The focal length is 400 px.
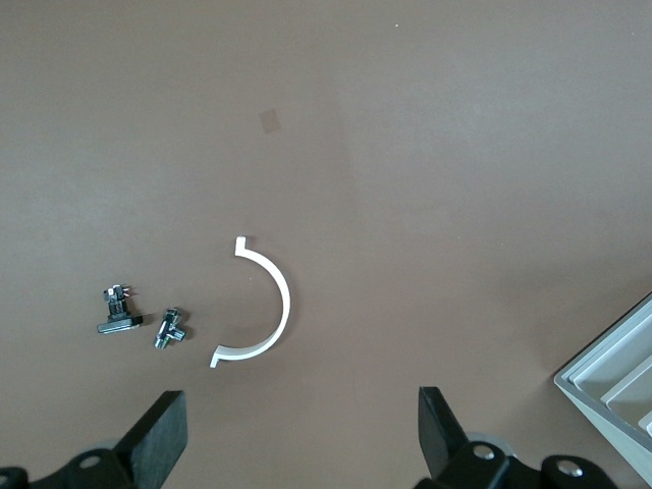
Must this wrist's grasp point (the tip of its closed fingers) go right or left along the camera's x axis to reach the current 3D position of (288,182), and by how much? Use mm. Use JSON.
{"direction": "left", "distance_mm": 47}

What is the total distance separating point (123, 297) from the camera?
575mm

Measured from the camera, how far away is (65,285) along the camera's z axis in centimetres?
57.9

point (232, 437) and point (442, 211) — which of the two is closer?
point (442, 211)

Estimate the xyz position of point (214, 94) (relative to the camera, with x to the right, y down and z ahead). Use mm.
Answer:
(-160, -216, 548)

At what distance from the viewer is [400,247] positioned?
571 millimetres

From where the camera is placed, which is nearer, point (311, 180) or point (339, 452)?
point (311, 180)

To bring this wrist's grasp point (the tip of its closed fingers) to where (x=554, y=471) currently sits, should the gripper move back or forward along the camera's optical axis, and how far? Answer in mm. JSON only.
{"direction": "back", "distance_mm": 70}

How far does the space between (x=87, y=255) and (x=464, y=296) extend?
0.556 meters

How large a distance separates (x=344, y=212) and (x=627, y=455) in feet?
1.636

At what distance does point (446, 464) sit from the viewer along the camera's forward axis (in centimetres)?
10.8

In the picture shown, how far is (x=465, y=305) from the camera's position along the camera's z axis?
58.0 cm

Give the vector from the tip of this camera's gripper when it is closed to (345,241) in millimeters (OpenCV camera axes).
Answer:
(34, -72, 407)

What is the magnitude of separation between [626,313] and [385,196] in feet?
1.308

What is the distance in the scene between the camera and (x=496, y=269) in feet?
1.883

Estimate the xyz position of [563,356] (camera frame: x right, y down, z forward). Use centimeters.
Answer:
(35.3, 16.1, 58.8)

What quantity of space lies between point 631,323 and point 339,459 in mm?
475

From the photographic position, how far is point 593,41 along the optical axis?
0.538 meters

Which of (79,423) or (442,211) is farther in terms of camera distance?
(79,423)

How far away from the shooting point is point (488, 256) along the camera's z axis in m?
0.572

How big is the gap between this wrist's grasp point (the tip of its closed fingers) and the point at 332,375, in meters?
0.448

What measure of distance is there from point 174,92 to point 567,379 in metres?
0.698

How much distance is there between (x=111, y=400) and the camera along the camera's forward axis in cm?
59.8

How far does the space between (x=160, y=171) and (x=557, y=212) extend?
22.51 inches

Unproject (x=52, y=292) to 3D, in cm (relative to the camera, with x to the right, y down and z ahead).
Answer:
(-41.0, 6.5, 58.0)
